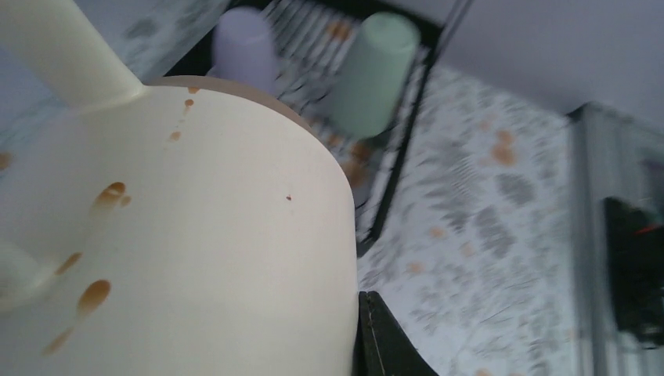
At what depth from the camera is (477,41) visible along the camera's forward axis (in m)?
0.607

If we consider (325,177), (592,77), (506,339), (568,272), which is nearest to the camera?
(325,177)

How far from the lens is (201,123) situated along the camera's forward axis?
2.67 inches

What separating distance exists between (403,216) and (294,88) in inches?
9.64

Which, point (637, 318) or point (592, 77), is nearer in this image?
point (637, 318)

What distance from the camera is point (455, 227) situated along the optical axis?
439mm

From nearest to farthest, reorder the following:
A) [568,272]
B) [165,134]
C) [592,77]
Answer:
[165,134], [568,272], [592,77]

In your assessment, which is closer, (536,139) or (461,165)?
(461,165)

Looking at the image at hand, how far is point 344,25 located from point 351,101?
0.266 meters

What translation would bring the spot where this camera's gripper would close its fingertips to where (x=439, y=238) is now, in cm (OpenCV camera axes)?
(13.2, 3.0, 33.1)

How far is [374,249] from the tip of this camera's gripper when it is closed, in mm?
313

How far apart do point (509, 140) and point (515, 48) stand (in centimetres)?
18.4

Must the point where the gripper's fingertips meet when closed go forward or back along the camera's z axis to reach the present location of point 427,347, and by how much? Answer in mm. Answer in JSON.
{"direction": "forward", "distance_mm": 263}

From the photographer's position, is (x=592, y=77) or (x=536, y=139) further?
(x=592, y=77)

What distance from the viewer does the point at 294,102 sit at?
489 millimetres

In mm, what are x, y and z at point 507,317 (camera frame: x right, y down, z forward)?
(204, 152, 392)

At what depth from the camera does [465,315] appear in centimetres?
38.3

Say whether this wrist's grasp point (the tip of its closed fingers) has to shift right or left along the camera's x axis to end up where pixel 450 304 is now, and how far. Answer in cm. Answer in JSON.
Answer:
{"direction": "right", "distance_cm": 13.3}

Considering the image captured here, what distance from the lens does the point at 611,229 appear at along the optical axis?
0.474 metres

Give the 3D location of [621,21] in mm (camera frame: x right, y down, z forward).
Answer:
(442, -254, 516)

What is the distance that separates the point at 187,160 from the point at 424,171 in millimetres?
440

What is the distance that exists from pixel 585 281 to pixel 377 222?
0.304 m

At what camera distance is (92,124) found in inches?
2.57

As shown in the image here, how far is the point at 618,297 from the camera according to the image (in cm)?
42.3

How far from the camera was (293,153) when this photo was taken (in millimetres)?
77

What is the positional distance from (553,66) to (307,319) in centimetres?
71.0

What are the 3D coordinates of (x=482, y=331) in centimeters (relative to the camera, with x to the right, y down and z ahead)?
(16.8, 16.2, 37.8)
